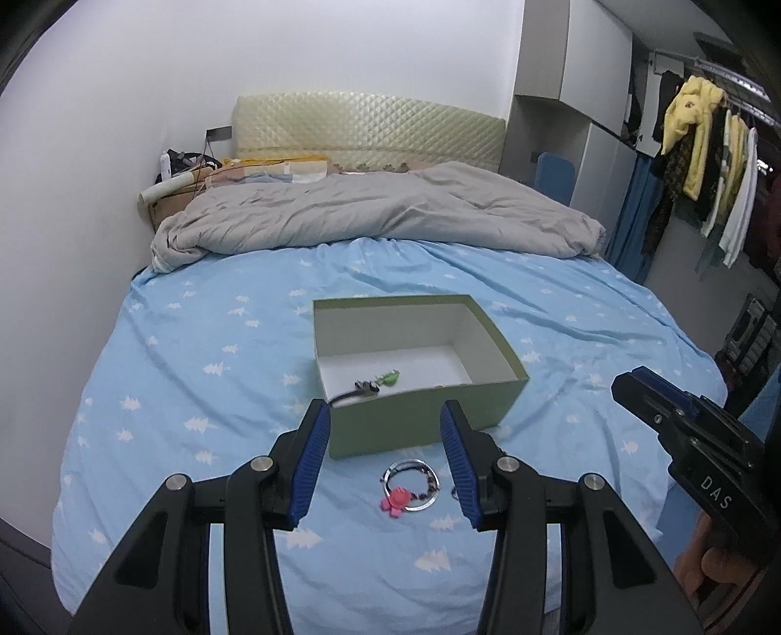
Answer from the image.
How far does the pale-blue star-print bedsheet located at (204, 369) lie from the point of view of this shot? Answer: It's roughly 413 millimetres from the lens.
Give your best guess for how wide the green box is. Answer: That'd be about 276 millimetres.
Estimate the distance that separates the pale-blue star-print bedsheet located at (204, 369) and the green box located at (448, 351). Answer: It's about 407 millimetres.
